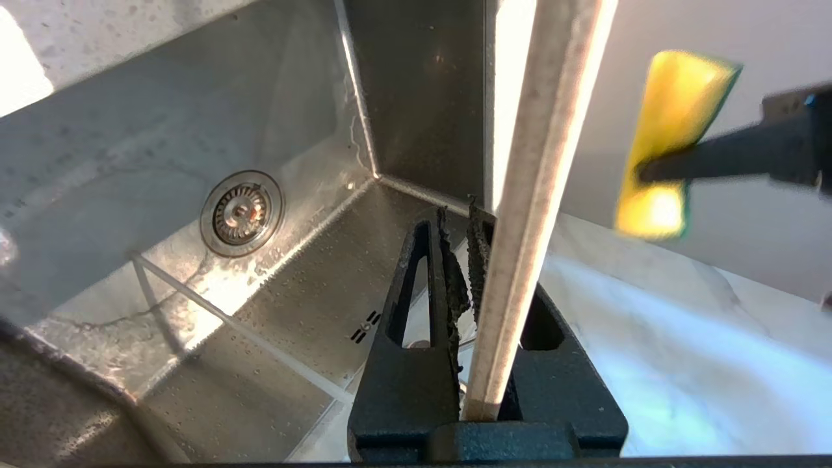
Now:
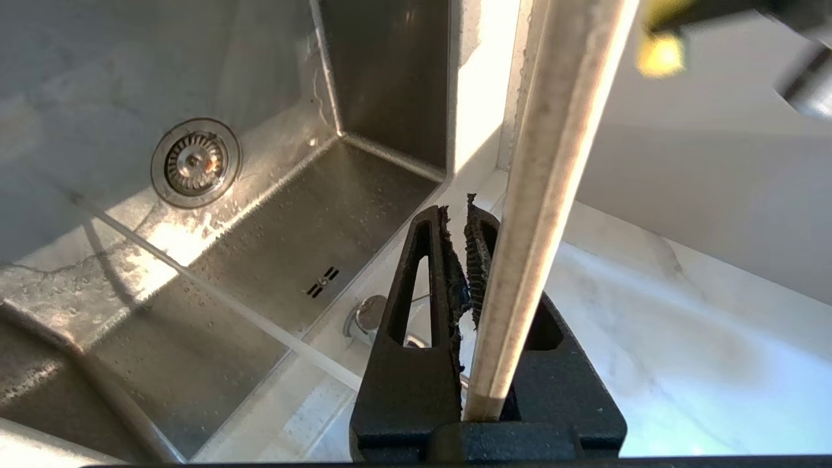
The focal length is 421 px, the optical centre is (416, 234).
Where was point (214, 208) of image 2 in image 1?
[258, 256]
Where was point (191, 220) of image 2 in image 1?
[236, 268]
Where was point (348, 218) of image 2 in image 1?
[388, 259]
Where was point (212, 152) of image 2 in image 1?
[256, 201]
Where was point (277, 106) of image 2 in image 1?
[317, 154]
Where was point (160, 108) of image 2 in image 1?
[209, 165]
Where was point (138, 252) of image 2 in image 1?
[186, 303]
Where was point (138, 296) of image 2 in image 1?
[187, 345]
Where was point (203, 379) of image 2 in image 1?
[251, 430]
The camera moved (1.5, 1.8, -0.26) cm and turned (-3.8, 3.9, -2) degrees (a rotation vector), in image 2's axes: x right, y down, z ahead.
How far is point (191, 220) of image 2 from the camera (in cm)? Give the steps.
In image 1: (236, 268)
Lens distortion: small
Corrected for the turn = (236, 268) rotated by (3.8, -3.9, 2) degrees = (201, 234)
Shift in y = 234 − 220 = 14 px
Pixels from centre = 234 − 234 = 0 px
Depth = (focal length × move down − pixels from centre × move ahead) ÷ shift = (421 × 1.8 − 0 × (-0.26)) ÷ 14 = (757.8 − 0) ÷ 14 = 757.8 ÷ 14 = 54.1 cm
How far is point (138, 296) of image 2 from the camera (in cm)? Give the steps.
In image 1: (187, 345)
Lens distortion: small
Corrected for the turn = (187, 345) rotated by (3.8, -3.9, 2) degrees = (149, 311)
Shift in y = 311 − 296 = 15 px
Pixels from centre = 311 − 234 = 77 px
Depth = (focal length × move down − pixels from centre × move ahead) ÷ shift = (421 × 1.8 − 77 × (-0.26)) ÷ 15 = (757.8 − (-20.02)) ÷ 15 = 777.82 ÷ 15 = 51.9 cm
